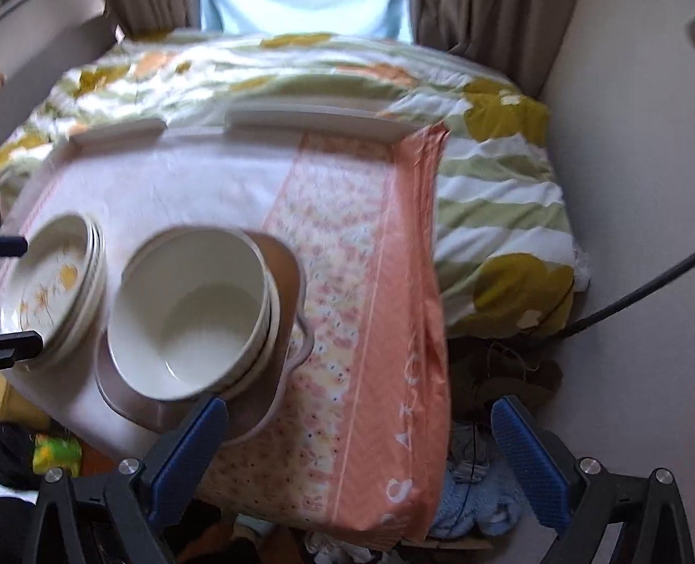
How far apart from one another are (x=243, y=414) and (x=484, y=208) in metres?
0.537

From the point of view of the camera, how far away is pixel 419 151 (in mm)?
301

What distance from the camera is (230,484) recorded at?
0.181 m

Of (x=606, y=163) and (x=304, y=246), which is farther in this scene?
(x=606, y=163)

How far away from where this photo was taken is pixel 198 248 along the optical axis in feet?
0.605

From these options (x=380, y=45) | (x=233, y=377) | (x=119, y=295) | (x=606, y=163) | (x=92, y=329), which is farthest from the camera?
(x=380, y=45)

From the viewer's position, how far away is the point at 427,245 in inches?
9.26

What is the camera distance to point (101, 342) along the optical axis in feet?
0.531

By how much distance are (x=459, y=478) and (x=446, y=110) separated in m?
0.932

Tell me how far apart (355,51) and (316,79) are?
0.377 metres

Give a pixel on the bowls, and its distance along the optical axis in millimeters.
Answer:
(193, 313), 191 millimeters

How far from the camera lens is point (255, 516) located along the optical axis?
0.590 ft

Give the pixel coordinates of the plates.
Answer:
(51, 278)

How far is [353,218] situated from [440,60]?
0.963m

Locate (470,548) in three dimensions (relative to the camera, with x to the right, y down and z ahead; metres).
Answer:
(0.342, 0.739, 0.585)

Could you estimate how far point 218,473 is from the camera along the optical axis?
184 mm

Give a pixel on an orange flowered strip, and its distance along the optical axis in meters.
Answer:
[356, 267], 0.271 meters

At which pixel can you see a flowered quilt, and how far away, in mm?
(500, 190), 551 mm

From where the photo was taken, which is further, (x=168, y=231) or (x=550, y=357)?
(x=550, y=357)

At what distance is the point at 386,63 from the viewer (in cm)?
80.3

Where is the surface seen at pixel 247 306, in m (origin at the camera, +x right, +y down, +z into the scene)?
(-0.064, 0.015, 0.191)
